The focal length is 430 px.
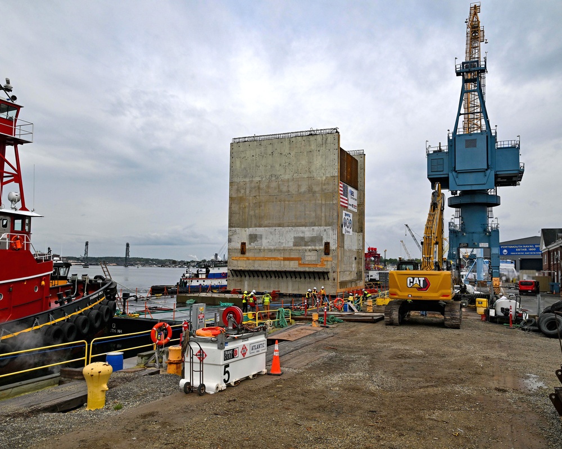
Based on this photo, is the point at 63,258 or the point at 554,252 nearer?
the point at 63,258

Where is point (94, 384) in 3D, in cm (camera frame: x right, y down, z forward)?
(-342, 294, 796)

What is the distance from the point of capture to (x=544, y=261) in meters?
69.0

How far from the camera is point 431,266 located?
2217cm

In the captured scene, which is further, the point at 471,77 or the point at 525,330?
the point at 471,77

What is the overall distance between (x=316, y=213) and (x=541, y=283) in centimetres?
3629

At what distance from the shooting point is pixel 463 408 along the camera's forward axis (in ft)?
26.6

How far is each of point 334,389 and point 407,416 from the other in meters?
1.99

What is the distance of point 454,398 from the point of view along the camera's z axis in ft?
28.7

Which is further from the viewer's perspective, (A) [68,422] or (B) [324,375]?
(B) [324,375]

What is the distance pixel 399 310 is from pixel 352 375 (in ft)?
34.8

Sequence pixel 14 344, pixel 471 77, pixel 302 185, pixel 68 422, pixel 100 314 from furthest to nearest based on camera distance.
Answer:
pixel 471 77
pixel 302 185
pixel 100 314
pixel 14 344
pixel 68 422

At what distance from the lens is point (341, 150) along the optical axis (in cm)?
4350

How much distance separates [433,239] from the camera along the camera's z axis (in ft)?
74.3

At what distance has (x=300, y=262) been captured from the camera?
42000 mm

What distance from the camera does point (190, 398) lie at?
28.4 feet

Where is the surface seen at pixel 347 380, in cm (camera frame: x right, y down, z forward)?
(153, 363, 1007)

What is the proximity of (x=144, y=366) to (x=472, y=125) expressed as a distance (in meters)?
52.0

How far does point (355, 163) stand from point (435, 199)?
79.3 feet

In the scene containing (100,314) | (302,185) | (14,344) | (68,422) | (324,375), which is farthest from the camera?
(302,185)

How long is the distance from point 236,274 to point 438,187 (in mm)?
24925

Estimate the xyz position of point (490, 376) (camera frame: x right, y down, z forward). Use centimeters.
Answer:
(509, 371, 1054)

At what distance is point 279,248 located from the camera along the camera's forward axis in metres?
42.8
